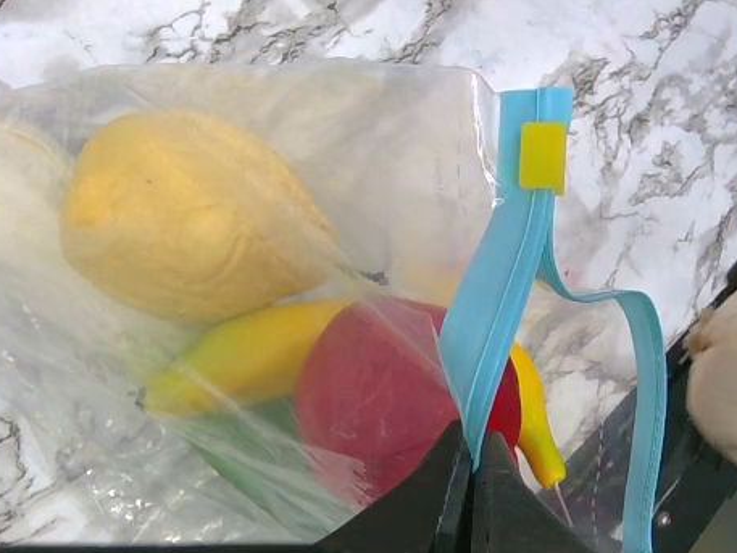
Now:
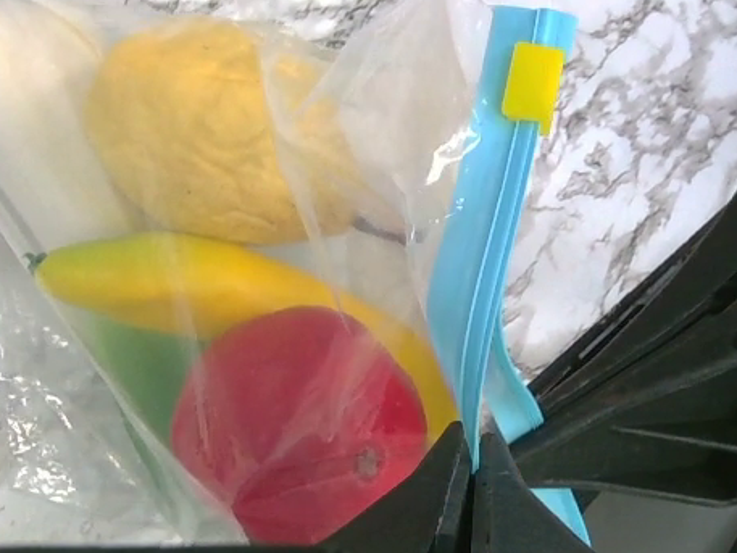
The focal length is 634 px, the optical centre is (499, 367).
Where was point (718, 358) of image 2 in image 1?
moved
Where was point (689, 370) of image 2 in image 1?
moved
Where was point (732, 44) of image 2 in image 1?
out of view
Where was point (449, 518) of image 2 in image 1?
on the gripper
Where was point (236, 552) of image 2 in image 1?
on the gripper
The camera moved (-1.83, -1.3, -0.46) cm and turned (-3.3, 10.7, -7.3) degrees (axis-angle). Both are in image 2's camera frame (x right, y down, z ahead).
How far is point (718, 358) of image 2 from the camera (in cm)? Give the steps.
Match in image 1: it moved, so can't triangulate
Depth ≈ 16.7 cm
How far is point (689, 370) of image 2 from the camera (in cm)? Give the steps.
Match in image 1: it moved, so can't triangulate
Depth ≈ 17.0 cm
